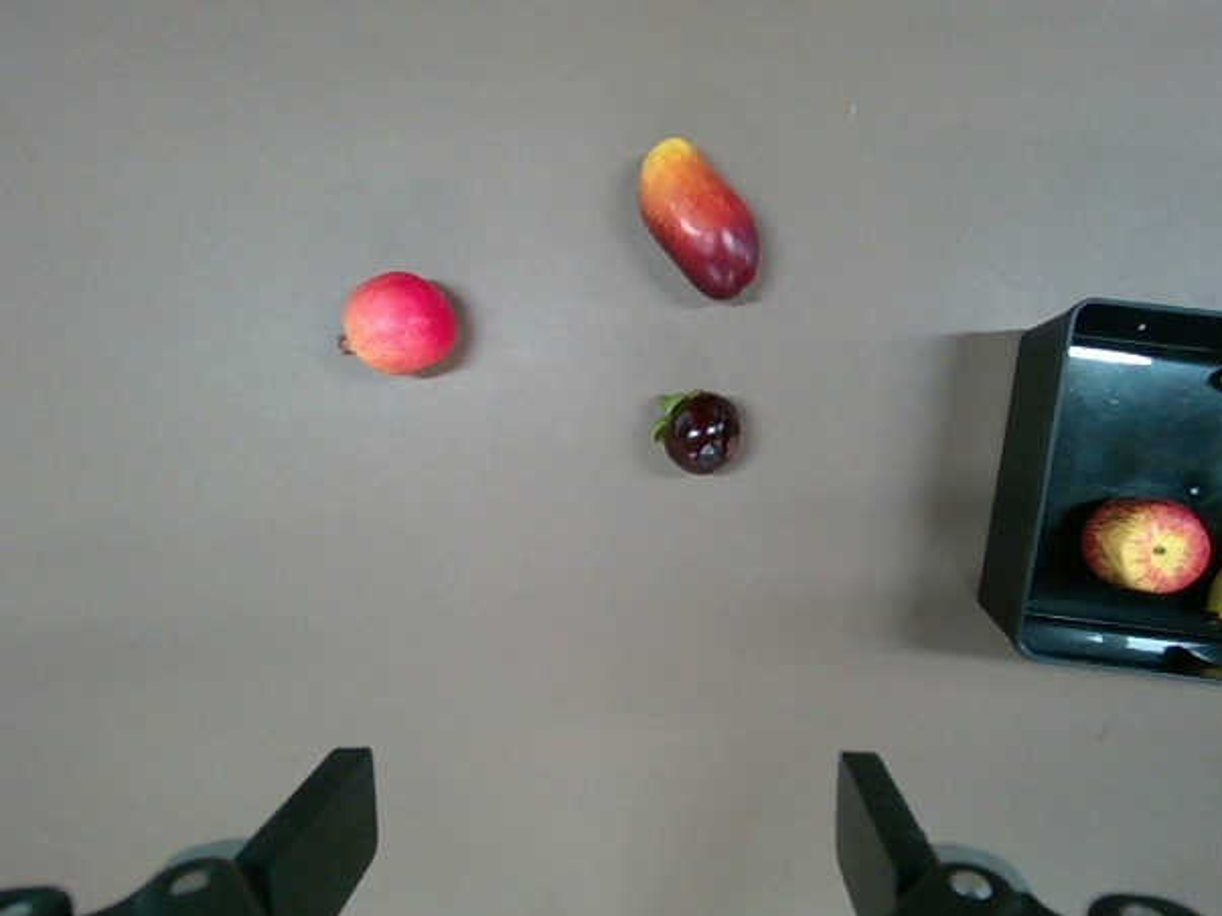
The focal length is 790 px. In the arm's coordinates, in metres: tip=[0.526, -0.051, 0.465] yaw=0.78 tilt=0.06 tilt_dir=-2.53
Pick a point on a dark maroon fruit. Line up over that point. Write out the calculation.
Dark maroon fruit: pixel (696, 426)
Going straight down, the gripper lands at: (679, 526)
Error right in the image ~ 0.015 m
Error up in the image ~ 0.079 m
Image right, in the arm's axes = (cos(yaw), sin(yaw)) = (cos(0.78), sin(0.78)) = (0.711, 0.703)
Image up, in the arm's axes = (-sin(yaw), cos(yaw)) = (-0.703, 0.711)
Move = error right * image right + error up * image up = 0.015 * (0.711, 0.703) + 0.079 * (-0.703, 0.711) = (-0.045, 0.067) m
Goal = tip + move = (0.526, -0.051) + (-0.045, 0.067) = (0.481, 0.016) m
Length of the move = sqrt((-0.045)**2 + 0.067**2) = 0.081 m
Already lined up (within 0.02 m)? 0.081 >= 0.02, so no
